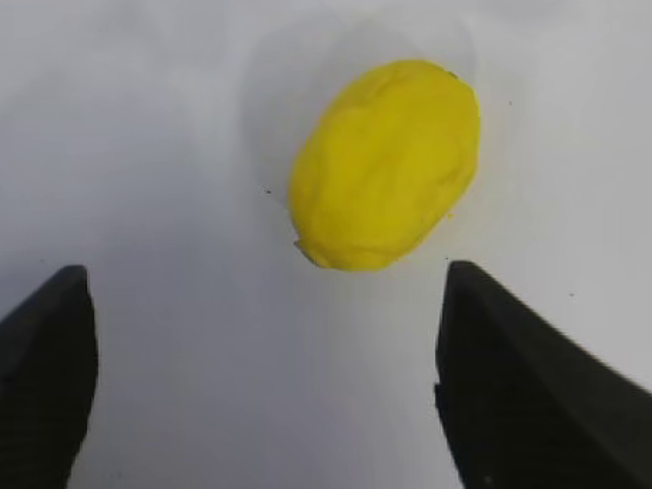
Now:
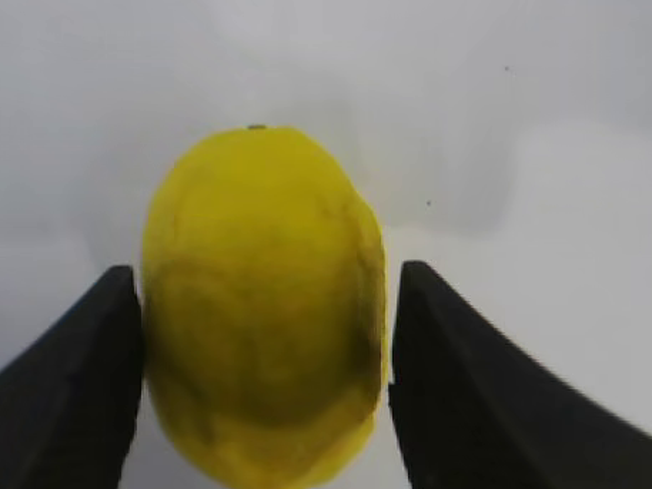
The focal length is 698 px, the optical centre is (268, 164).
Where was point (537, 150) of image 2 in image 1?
[588, 78]
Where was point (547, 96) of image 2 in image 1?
[599, 43]
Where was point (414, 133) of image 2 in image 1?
[506, 63]
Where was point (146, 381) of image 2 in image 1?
on the gripper
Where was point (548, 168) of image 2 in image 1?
[595, 91]
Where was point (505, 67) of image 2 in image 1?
[572, 23]
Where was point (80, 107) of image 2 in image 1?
[286, 37]
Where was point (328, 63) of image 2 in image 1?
[453, 16]
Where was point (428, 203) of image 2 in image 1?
[511, 110]
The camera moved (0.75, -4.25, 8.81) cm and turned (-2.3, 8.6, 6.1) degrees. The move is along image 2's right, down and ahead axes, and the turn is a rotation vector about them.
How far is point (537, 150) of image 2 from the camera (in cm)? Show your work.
Same point in image 1: (588, 78)
Lens distortion: small
Without the rotation = (588, 78) rotated by (2.3, -8.6, -6.1) degrees = (459, 28)
Disparity in y = 28 − 150 = -122 px
Pixels from centre = 28 − 164 = -136 px
Depth = (focal length × move down − pixels from centre × move ahead) / disparity = (698 × (-4.25) − (-136) × 8.81) / (-122) = (-2966.5 − (-1198.16)) / (-122) = -1768.34 / (-122) = 14.5 cm
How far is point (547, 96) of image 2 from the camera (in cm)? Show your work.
Same point in image 1: (599, 43)
Lens distortion: small
Without the rotation = (599, 43) rotated by (2.3, -8.6, -6.1) degrees = (466, -6)
Disparity in y = -6 − 96 = -102 px
Pixels from centre = -6 − 164 = -170 px
Depth = (focal length × move down − pixels from centre × move ahead) / disparity = (698 × (-4.25) − (-170) × 8.81) / (-102) = (-2966.5 − (-1497.7)) / (-102) = -1468.8 / (-102) = 14.4 cm
